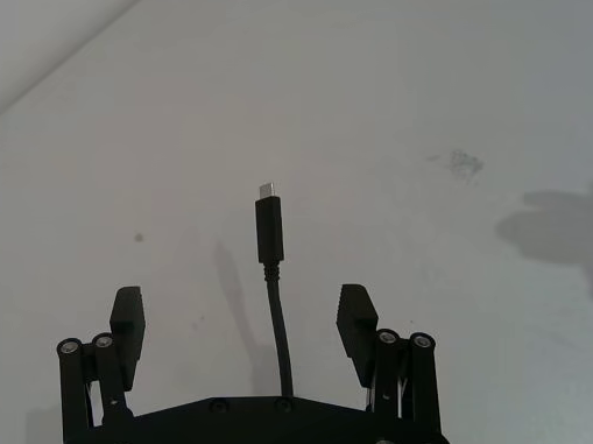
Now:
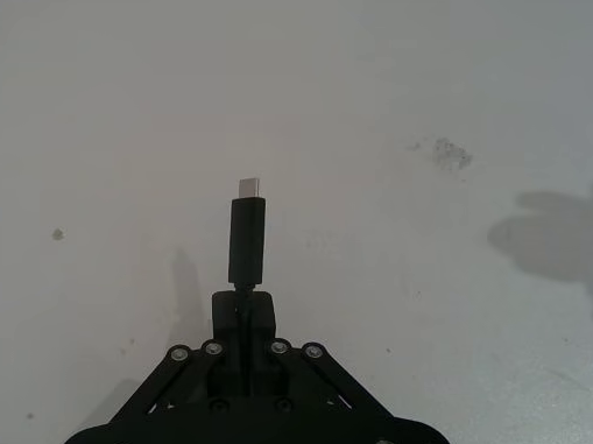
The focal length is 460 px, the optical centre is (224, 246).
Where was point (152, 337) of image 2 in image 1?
[217, 318]
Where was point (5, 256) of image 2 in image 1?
[97, 260]
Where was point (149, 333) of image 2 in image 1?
[215, 316]
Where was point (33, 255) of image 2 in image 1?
[119, 258]
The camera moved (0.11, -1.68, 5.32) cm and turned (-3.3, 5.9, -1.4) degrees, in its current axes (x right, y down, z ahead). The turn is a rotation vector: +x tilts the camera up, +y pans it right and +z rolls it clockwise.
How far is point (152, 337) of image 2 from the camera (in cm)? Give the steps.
Same point in image 1: (217, 318)
Lens distortion: small
With the camera's turn undone = (217, 318) rotated by (3.3, -5.9, 1.4) degrees = (168, 291)
Disparity in y = 291 - 337 = -46 px
Pixels from centre = 291 - 246 = 45 px
Depth = (focal length * move down - pixels from centre * move ahead) / disparity = (460 * (-1.68) - 45 * 5.32) / (-46) = (-772.8 - 239.4) / (-46) = -1012.2 / (-46) = 22.0 cm
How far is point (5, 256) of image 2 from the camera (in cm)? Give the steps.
Same point in image 1: (97, 260)
Lens distortion: small
With the camera's turn undone = (97, 260) rotated by (3.3, -5.9, 1.4) degrees = (44, 230)
Disparity in x = 44 - 5 = 39 px
Pixels from centre = 44 - 224 = -180 px
Depth = (focal length * move right - pixels from centre * move ahead) / disparity = (460 * 0.11 - (-180) * 5.32) / 39 = (50.6 - (-957.6)) / 39 = 1008.2 / 39 = 25.9 cm
